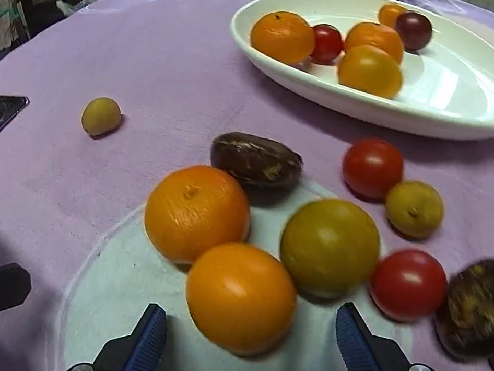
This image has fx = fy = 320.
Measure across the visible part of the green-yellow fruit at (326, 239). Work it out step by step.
Physical span: about 3.6 cm
Edges: (306, 203), (354, 289)
Apparent span = sqrt((354 - 306)^2 + (289 - 203)^2) = 98 px
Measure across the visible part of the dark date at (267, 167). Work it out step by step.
Physical span: about 4.2 cm
Edges: (210, 154), (299, 175)
Apparent span = sqrt((299 - 210)^2 + (175 - 154)^2) = 91 px
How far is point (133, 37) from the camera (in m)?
0.291
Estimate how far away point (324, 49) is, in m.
0.206
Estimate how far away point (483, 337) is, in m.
0.087
